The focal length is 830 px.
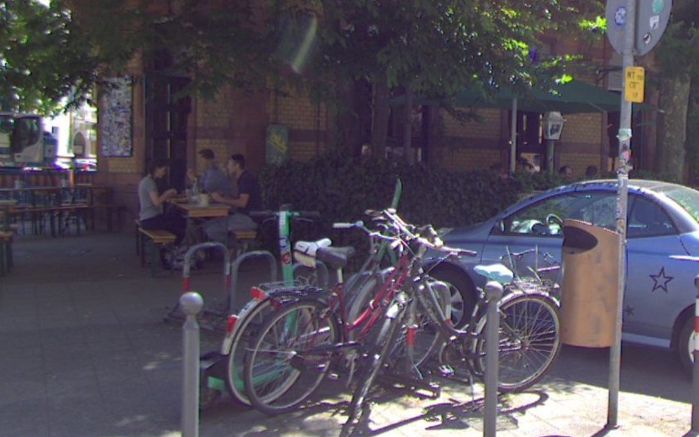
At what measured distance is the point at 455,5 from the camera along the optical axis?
858 cm

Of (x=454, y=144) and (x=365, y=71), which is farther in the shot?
(x=454, y=144)

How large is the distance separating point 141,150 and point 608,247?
12255mm

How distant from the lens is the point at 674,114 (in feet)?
43.9

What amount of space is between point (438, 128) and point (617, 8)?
655 centimetres

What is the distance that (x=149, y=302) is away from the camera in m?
8.03

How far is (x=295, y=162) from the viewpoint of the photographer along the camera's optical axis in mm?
11841

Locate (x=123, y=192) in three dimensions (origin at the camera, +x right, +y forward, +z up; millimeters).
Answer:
(-4041, 15977, 467)

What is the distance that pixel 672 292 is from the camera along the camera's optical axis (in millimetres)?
6196

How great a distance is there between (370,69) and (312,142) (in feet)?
16.1

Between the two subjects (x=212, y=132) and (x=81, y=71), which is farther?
(x=212, y=132)

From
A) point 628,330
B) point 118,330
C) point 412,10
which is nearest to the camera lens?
point 628,330

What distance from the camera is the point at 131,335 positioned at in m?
6.84

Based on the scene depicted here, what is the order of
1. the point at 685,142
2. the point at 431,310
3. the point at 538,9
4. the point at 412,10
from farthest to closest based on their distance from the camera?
the point at 685,142 → the point at 412,10 → the point at 538,9 → the point at 431,310

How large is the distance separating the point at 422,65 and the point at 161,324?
3629 millimetres

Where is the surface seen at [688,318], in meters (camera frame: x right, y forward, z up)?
(2.67, 6.23, -0.76)

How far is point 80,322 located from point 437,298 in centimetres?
354

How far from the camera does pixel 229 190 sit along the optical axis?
37.8 feet

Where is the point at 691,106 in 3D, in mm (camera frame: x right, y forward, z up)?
(5812, 13372, 1833)

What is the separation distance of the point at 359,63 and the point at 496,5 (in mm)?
1666

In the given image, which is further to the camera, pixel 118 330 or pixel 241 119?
pixel 241 119

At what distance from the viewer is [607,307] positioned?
15.5ft

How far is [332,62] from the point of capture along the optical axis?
29.1 feet
